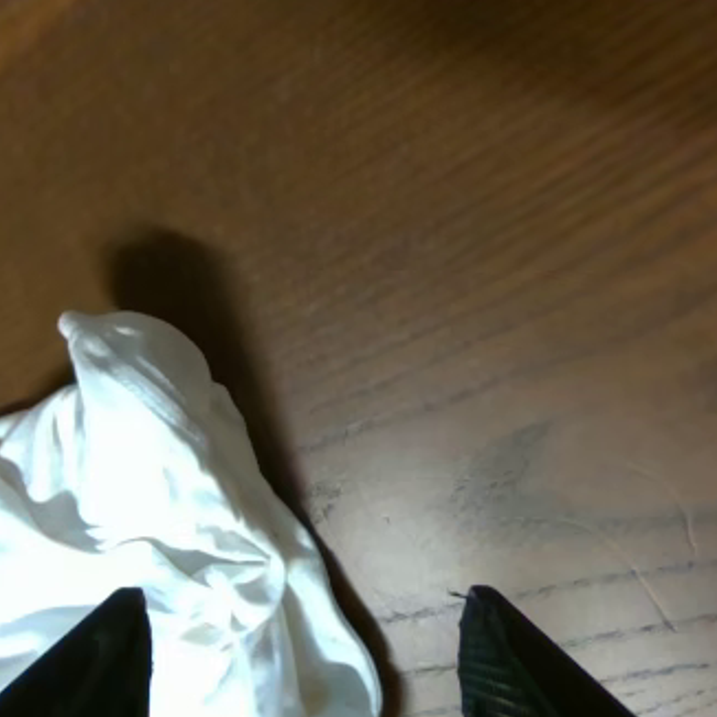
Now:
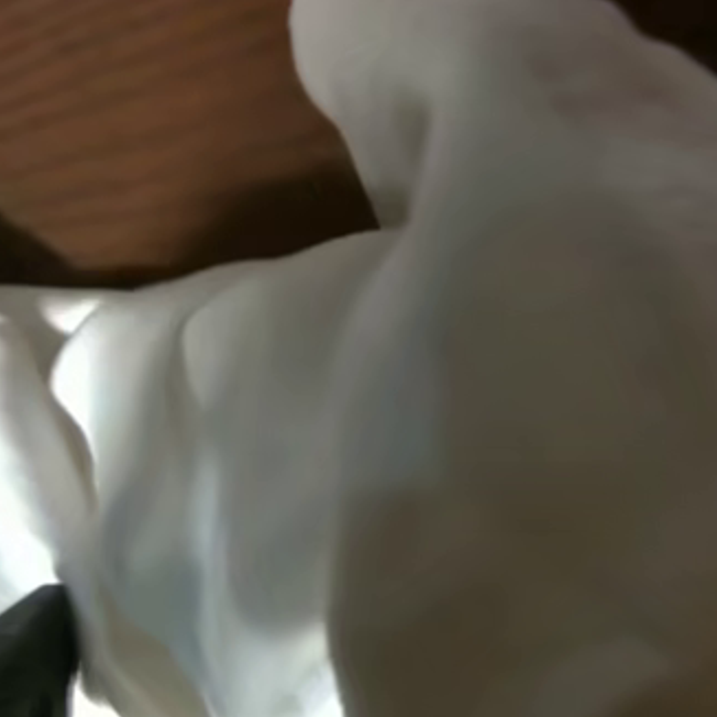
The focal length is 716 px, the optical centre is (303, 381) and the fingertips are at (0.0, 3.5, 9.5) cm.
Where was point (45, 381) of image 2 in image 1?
out of view
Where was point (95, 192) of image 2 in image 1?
out of view
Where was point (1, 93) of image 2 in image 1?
out of view
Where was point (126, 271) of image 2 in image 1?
[13, 404]
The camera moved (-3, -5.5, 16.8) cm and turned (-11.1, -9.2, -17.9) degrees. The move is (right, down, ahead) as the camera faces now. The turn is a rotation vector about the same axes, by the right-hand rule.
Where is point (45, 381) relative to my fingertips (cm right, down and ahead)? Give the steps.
Match in image 1: out of view, so can't triangulate
Depth: about 11.0 cm
Right of the camera = (x - centre x) * depth / focal length = (45 - 303) * 11.0 / 716 = -4.0 cm
Down from the camera = (y - centre y) * depth / focal length = (381 - 381) * 11.0 / 716 = 0.0 cm
From the fingertips = (right, down, depth) - fingertips = (-4.0, 0.0, 11.0) - (0.0, 3.5, 9.5) = (-4.0, -3.5, 1.5) cm
Would closing now pinch that exact spot? no
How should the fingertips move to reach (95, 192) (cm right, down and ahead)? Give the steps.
Match in image 1: out of view, so can't triangulate
Depth: about 10.9 cm
Right of the camera = (x - centre x) * depth / focal length = (95 - 303) * 10.9 / 716 = -3.2 cm
Down from the camera = (y - centre y) * depth / focal length = (192 - 381) * 10.9 / 716 = -2.9 cm
From the fingertips = (right, down, depth) - fingertips = (-3.2, -2.9, 10.9) - (0.0, 3.5, 9.5) = (-3.2, -6.4, 1.4) cm
Would closing now pinch that exact spot? no
